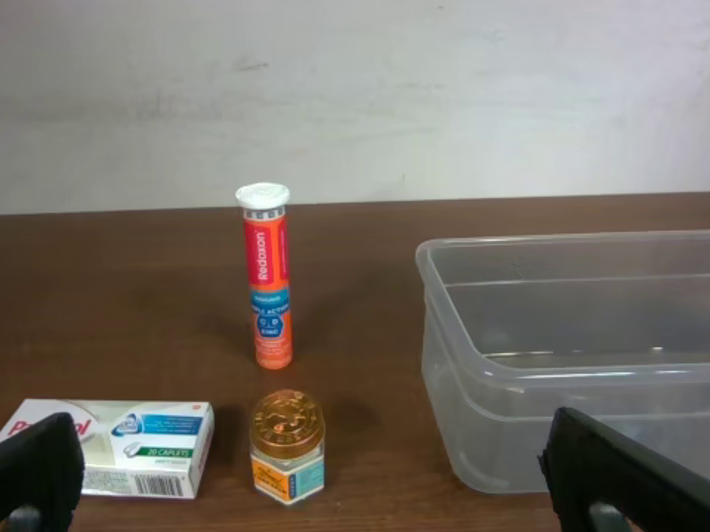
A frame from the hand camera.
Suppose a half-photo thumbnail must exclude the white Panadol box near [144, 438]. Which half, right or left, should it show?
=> right
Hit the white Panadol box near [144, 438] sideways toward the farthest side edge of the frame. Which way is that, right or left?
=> right
